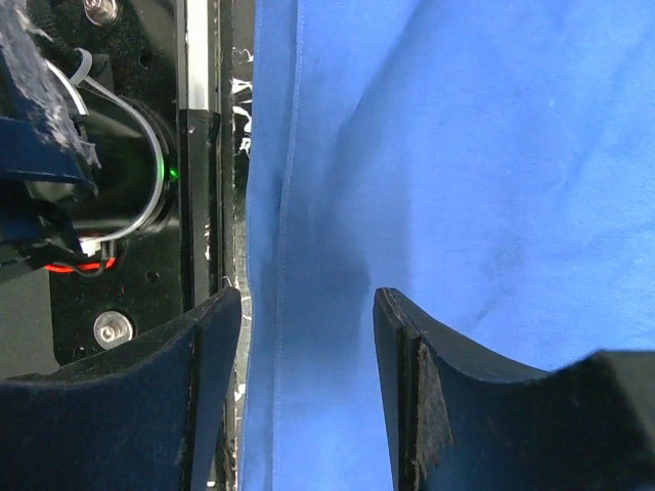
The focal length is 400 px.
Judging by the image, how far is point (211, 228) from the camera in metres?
0.191

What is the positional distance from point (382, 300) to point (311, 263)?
0.187ft

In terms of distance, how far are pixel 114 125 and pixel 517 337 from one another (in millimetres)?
187

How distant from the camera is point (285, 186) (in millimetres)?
181

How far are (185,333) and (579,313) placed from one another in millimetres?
162

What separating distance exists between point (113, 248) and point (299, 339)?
0.324 ft

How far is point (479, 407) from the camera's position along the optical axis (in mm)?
52

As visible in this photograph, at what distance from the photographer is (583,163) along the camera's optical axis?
0.540 feet

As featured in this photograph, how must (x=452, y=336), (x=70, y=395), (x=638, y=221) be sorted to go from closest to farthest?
(x=70, y=395)
(x=452, y=336)
(x=638, y=221)

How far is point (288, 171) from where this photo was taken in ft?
0.590

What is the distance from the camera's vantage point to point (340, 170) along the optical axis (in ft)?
0.578

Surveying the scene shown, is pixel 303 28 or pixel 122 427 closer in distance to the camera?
pixel 122 427

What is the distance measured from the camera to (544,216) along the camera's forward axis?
0.169 metres

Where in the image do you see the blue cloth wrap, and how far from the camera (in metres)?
(461,153), 0.168 metres

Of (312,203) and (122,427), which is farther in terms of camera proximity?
(312,203)

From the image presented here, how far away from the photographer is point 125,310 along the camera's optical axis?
0.196m

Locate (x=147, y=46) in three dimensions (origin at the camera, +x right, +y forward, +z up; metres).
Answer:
(-0.082, 0.182, 0.093)

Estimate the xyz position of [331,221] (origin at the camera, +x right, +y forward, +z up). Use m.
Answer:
(0.001, 0.179, 0.012)
